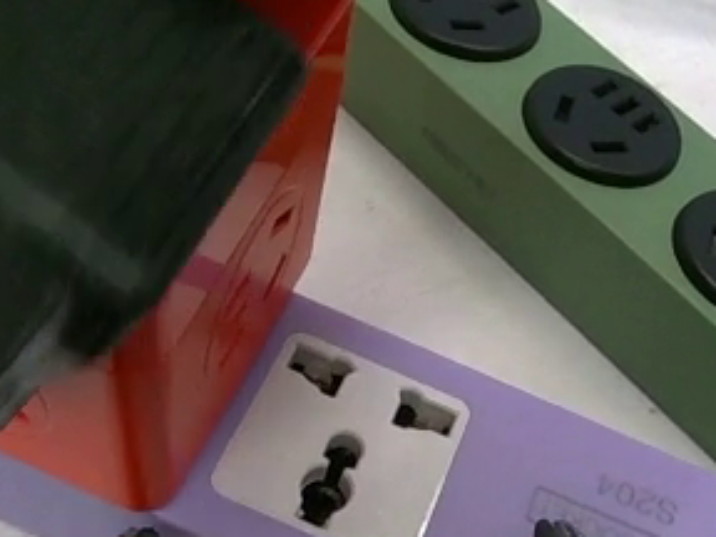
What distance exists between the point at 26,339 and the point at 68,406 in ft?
0.121

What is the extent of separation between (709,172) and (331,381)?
0.343 ft

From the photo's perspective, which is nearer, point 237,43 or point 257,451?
point 237,43

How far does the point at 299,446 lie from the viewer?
15.3cm

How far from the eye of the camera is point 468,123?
21.9cm

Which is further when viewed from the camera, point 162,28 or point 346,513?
point 346,513

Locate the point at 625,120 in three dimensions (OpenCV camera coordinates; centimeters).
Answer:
(5.9, -3.2, 21.7)

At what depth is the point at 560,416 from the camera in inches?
6.44

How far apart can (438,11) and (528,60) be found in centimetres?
2.3

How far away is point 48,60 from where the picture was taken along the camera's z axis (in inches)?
1.94

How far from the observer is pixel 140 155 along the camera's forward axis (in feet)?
0.163

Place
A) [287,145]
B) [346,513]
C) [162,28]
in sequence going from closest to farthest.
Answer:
[162,28] < [287,145] < [346,513]

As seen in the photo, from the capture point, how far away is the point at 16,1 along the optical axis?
5.0 cm

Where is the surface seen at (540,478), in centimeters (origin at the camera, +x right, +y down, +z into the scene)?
(3.0, 3.4, 15.5)

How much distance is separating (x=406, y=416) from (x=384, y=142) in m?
0.097

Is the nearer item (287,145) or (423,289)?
(287,145)

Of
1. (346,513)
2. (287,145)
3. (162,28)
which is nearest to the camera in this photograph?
(162,28)

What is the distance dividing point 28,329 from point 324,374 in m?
0.086

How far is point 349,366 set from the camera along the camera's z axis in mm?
165

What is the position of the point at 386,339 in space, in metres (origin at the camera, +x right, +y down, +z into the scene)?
(0.005, 0.012, 0.169)

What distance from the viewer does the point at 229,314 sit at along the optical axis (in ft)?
0.437

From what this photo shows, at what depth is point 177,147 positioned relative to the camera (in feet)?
0.167

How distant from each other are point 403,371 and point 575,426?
0.101ft
